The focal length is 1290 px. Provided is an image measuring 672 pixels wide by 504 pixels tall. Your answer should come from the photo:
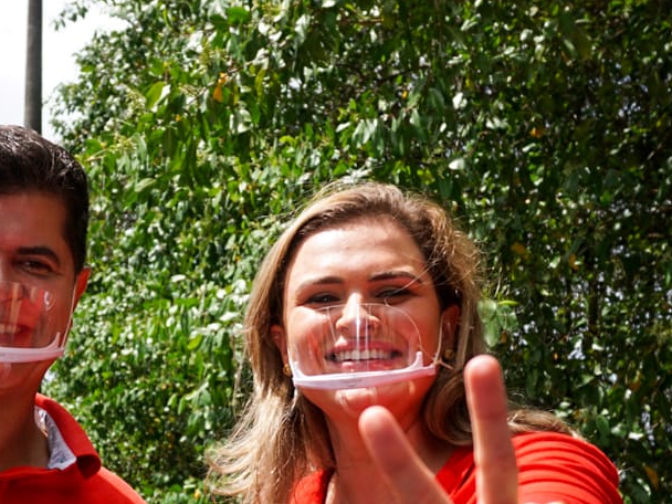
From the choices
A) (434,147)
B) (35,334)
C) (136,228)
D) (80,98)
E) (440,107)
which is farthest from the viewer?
(80,98)

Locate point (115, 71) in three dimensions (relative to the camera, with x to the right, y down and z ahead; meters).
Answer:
(-1.89, -1.55, 11.09)

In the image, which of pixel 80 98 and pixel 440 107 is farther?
pixel 80 98

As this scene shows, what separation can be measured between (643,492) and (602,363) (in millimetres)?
812

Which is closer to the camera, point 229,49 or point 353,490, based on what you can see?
point 353,490

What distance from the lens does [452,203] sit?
15.3ft

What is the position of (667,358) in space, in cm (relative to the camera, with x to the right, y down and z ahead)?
(105, 34, 422)

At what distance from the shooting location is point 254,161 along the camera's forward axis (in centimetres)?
598

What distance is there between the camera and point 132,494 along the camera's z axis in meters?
2.13

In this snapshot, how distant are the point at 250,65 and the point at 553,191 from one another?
4.03ft

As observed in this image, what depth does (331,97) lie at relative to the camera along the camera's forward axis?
198 inches

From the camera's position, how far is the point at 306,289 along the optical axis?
2.15 m

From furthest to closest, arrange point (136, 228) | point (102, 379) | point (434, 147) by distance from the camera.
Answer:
point (102, 379) → point (136, 228) → point (434, 147)

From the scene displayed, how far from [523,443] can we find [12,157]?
916 mm

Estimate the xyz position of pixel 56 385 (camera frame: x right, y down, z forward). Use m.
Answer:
(-2.32, 1.10, 10.55)

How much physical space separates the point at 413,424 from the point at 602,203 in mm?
2594

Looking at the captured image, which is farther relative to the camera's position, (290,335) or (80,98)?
(80,98)

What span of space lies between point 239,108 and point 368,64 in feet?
2.36

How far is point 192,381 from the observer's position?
21.3 feet

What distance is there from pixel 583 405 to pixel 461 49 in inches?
49.7

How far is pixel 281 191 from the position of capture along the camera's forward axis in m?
5.73

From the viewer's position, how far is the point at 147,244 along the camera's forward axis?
7311 mm

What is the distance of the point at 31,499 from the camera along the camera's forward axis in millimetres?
1932
